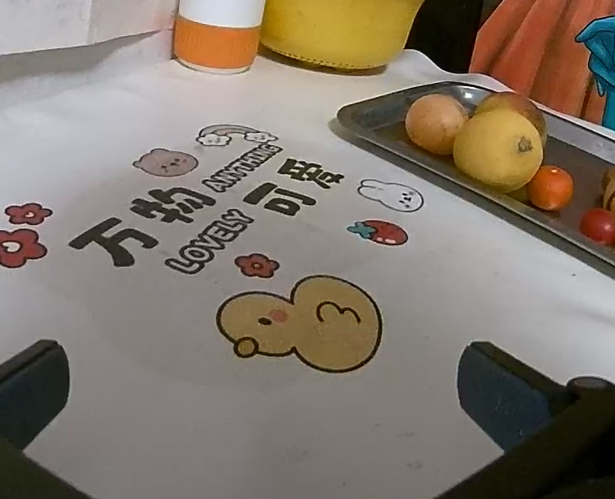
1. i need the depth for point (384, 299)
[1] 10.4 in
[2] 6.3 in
[1]
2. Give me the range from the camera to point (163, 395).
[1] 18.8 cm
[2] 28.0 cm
[1]
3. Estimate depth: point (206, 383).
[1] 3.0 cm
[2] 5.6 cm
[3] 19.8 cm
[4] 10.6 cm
[3]
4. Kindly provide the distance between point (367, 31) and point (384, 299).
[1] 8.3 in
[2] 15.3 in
[2]
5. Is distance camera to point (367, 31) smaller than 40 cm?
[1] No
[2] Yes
[1]
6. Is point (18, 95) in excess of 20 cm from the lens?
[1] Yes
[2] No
[1]
